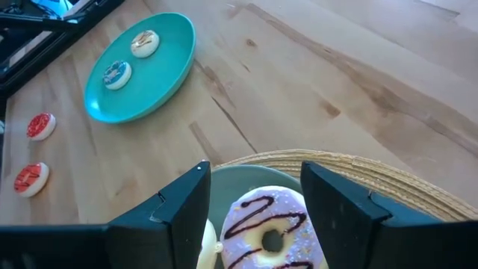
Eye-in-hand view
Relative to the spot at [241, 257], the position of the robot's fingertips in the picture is higher.
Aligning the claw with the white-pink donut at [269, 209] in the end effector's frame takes 14 mm right and 62 mm down.
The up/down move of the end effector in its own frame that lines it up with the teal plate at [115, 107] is 34 mm down.
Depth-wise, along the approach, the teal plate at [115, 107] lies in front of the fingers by 254 mm.
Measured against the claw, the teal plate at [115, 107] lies left.
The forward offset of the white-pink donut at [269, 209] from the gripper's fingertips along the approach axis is 55 mm.
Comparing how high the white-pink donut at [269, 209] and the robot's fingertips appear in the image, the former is lower.
